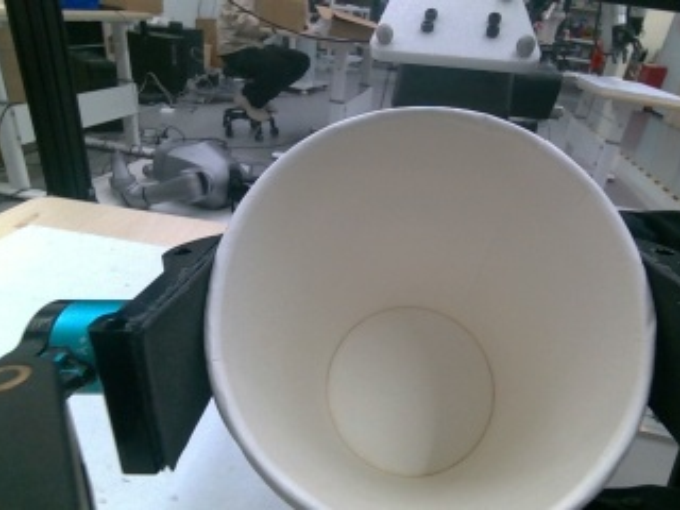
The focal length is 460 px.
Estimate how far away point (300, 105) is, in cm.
378.5
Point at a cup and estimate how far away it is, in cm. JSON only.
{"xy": [413, 266], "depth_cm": 11.2}
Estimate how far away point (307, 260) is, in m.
0.100
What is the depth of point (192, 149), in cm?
202.9
